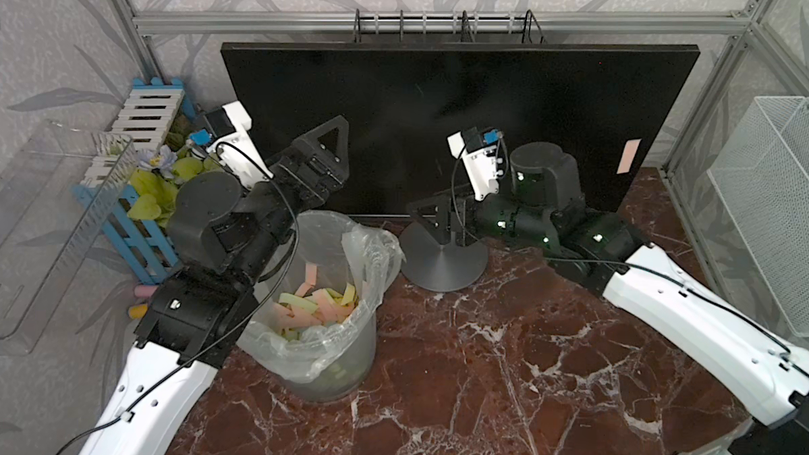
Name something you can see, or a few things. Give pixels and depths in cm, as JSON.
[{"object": "blue white picket planter", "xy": [145, 119], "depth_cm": 93.8}, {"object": "pink sticky note right side", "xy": [625, 165], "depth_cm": 79.1}, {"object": "black wire rack behind monitor", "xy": [471, 25], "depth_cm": 94.5}, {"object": "clear plastic tray", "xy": [2, 276], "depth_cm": 69.3}]
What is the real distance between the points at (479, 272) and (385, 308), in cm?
20.8
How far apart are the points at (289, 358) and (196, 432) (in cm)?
33.3
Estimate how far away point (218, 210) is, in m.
0.424
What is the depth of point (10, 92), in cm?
70.4
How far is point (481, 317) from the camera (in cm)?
97.6
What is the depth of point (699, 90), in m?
1.115
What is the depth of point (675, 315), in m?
0.473
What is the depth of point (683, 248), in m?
1.088
